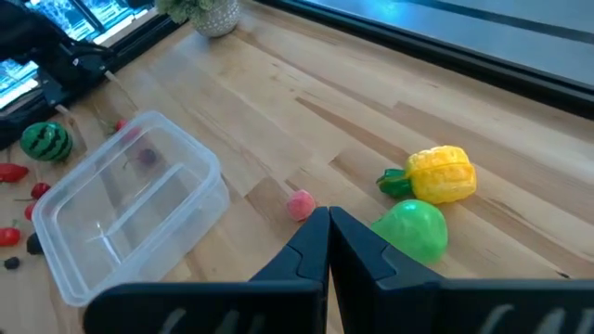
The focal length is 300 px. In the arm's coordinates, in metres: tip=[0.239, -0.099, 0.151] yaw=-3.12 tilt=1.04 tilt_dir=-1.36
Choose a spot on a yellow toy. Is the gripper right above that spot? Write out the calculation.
Yellow toy: at (442, 174)
Going straight down, the gripper lands at: (378, 314)
Error right in the image ~ 0.067 m
Error up in the image ~ 0.090 m
Image right, in the arm's axes = (cos(yaw), sin(yaw)) = (cos(-3.12), sin(-3.12)) = (-1.000, -0.022)
Image up, in the arm's axes = (-sin(yaw), cos(yaw)) = (0.022, -1.000)
Move = error right * image right + error up * image up = 0.067 * (-1.000, -0.022) + 0.090 * (0.022, -1.000) = (-0.065, -0.091) m
New position = tip + move = (0.239, -0.099) + (-0.065, -0.091) = (0.174, -0.190) m
Length of the move = sqrt((-0.065)**2 + (-0.091)**2) = 0.112 m
Lined up (within 0.02 m)? 0.112 >= 0.02, so no
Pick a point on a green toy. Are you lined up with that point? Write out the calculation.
Green toy: at (414, 230)
Going straight down, the gripper lands at: (378, 314)
Error right in the image ~ 0.037 m
Error up in the image ~ 0.045 m
Image right, in the arm's axes = (cos(yaw), sin(yaw)) = (cos(-3.12), sin(-3.12)) = (-1.000, -0.022)
Image up, in the arm's axes = (-sin(yaw), cos(yaw)) = (0.022, -1.000)
Move = error right * image right + error up * image up = 0.037 * (-1.000, -0.022) + 0.045 * (0.022, -1.000) = (-0.036, -0.046) m
New position = tip + move = (0.239, -0.099) + (-0.036, -0.046) = (0.203, -0.145) m
Length of the move = sqrt((-0.036)**2 + (-0.046)**2) = 0.058 m
Lined up (within 0.02 m)? 0.058 >= 0.02, so no
